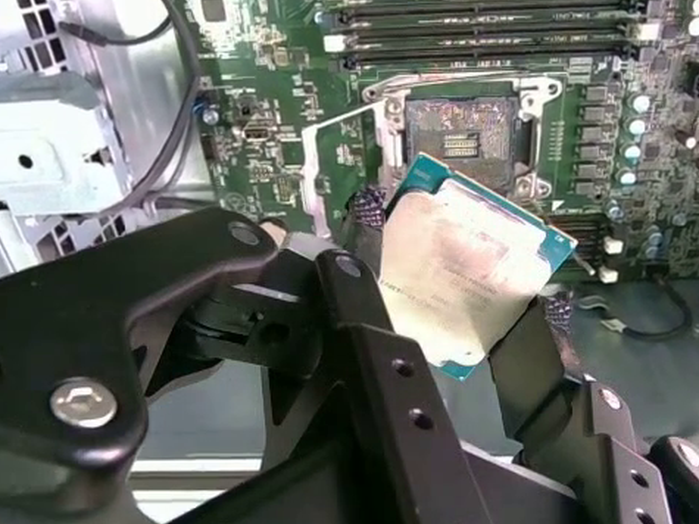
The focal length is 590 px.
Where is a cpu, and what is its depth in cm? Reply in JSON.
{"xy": [470, 268], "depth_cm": 14.2}
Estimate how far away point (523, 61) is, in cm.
29.1
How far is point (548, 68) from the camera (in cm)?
29.4
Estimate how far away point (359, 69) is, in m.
0.30
